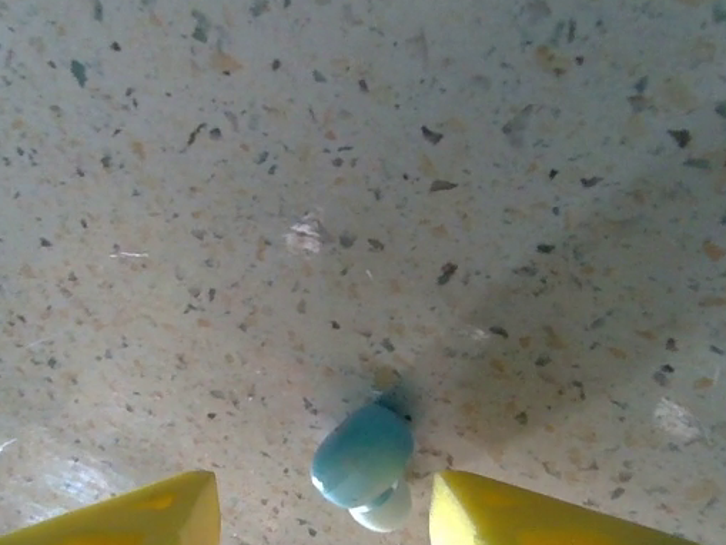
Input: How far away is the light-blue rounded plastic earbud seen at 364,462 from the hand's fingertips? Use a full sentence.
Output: The distance separating the light-blue rounded plastic earbud seen at 364,462 from the fingertips is 1cm.
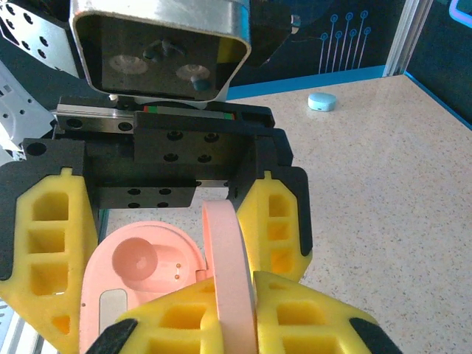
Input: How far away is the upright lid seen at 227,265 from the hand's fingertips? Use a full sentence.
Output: The distance separating the upright lid seen at 227,265 from the fingertips is 3cm.
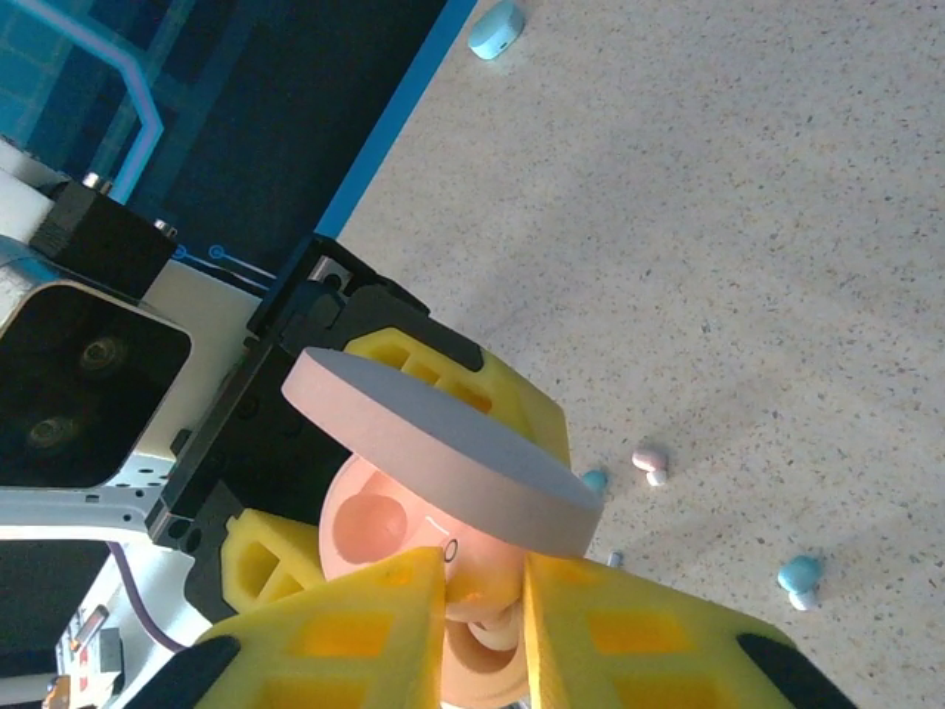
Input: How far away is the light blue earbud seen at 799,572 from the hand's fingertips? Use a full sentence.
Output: The distance separating the light blue earbud seen at 799,572 from the fingertips is 28cm.
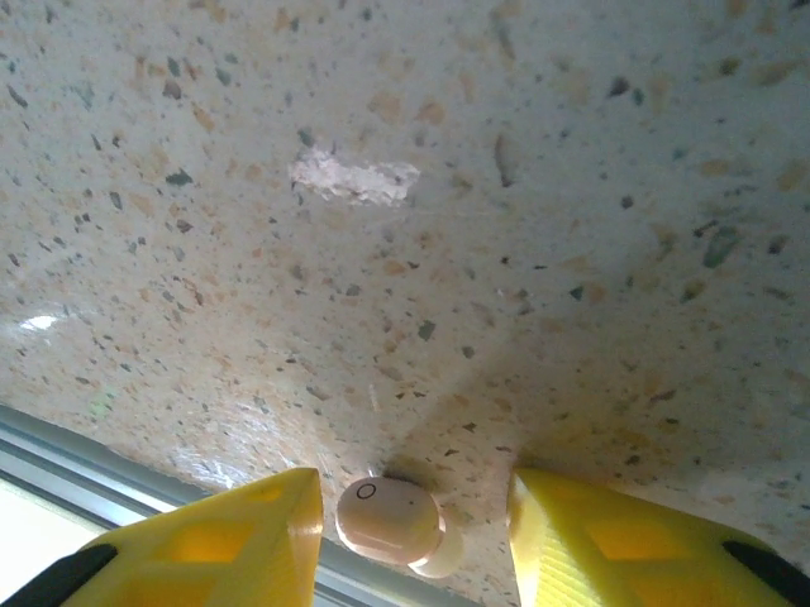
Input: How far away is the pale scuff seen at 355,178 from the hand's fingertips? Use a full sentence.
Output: The distance separating the pale scuff seen at 355,178 from the fingertips is 6cm.
